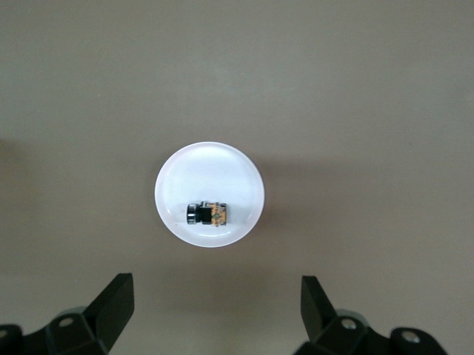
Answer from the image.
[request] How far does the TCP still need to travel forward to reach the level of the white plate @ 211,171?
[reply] about 33.3 cm
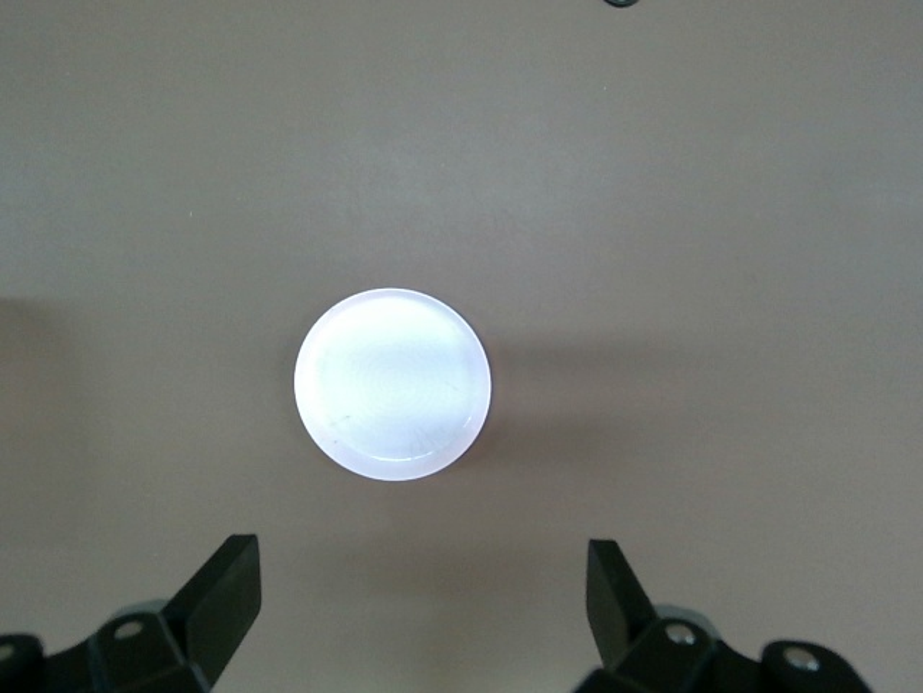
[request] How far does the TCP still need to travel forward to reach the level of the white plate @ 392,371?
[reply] about 37.4 cm
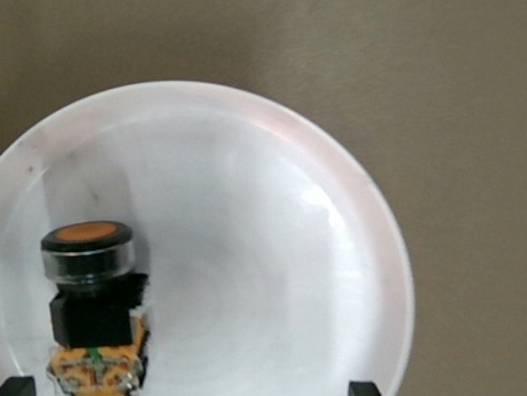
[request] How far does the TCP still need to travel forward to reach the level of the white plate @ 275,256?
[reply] about 5.9 cm
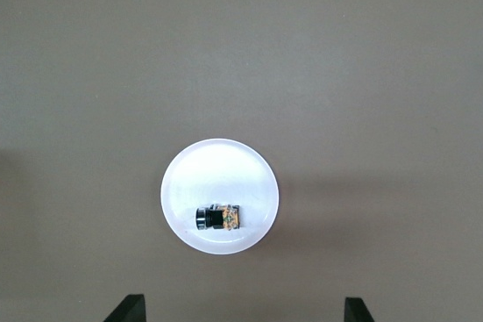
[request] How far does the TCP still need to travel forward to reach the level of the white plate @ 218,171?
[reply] about 38.1 cm
